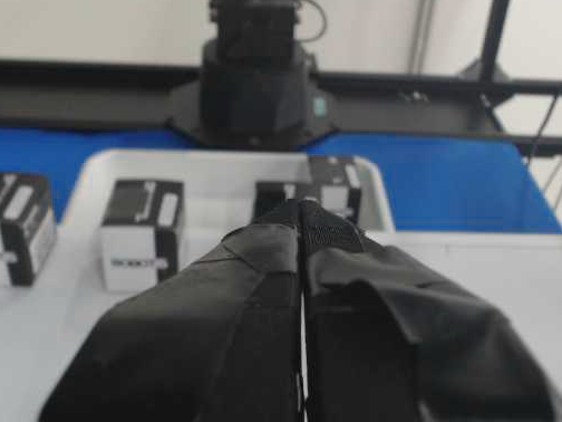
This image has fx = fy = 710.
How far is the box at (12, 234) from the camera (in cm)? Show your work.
Physical size ≈ 7.3 cm
Endpoints: (12, 173), (12, 285)
Size in the image = 285 - 173 = 112 px
Depth = focal length · physical size / size in the image = 710 · 7.3 / 112 = 46.3 cm
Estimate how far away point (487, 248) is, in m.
0.53
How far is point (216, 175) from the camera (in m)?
0.68
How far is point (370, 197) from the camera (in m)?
0.66
